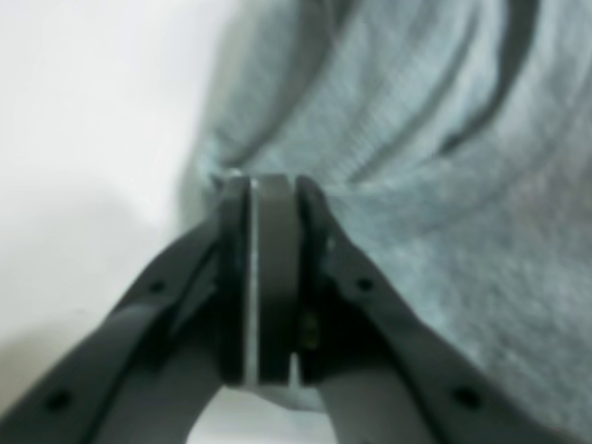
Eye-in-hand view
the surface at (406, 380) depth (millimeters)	66
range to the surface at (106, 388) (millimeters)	62
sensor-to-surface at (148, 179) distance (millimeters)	206
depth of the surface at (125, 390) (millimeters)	64
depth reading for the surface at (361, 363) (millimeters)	80
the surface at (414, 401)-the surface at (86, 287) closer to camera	surface at (414, 401)
